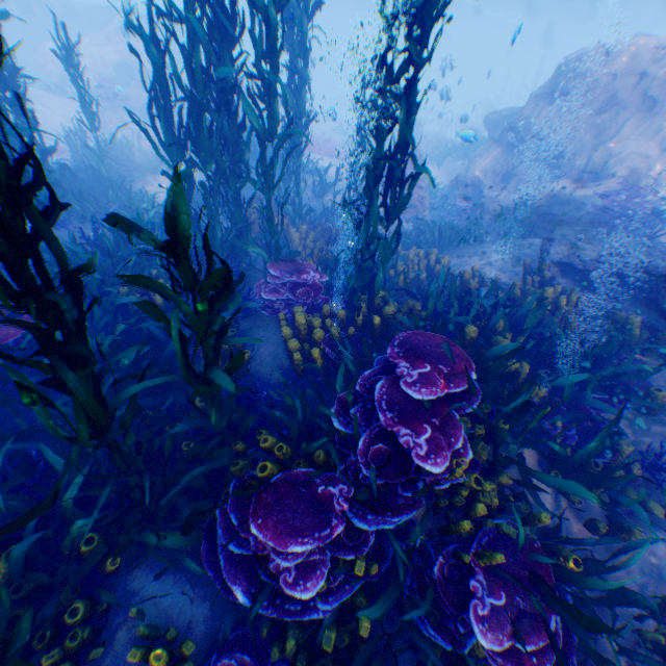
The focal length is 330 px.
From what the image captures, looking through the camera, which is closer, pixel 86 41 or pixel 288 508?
pixel 288 508

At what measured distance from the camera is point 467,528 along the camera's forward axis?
115 inches

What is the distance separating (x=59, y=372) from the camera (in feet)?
6.53

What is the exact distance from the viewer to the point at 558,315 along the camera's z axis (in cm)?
568

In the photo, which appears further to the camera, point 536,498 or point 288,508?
point 536,498

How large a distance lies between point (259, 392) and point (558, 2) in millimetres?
55189

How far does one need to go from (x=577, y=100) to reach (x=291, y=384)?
13.6m

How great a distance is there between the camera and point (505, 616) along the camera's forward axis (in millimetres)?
2682

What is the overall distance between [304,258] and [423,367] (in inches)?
205

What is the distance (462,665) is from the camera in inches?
110

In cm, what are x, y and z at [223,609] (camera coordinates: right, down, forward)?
(-108, 271, 326)

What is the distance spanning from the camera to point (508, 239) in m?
9.98

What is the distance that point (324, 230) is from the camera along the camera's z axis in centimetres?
926

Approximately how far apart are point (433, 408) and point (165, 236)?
6126 mm

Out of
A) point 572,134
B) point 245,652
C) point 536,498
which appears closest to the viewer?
point 245,652

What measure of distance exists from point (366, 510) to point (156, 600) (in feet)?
7.39

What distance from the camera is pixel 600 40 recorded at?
53312 millimetres

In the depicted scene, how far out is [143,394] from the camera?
15.3 ft

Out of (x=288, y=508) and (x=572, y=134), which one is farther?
(x=572, y=134)

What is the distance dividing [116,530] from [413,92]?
546 centimetres

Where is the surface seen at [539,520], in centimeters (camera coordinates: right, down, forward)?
(193, 176, 312)

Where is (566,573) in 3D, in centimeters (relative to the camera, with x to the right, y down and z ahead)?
(204, 211, 291)

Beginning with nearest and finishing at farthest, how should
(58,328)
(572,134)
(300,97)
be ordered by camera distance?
1. (58,328)
2. (300,97)
3. (572,134)
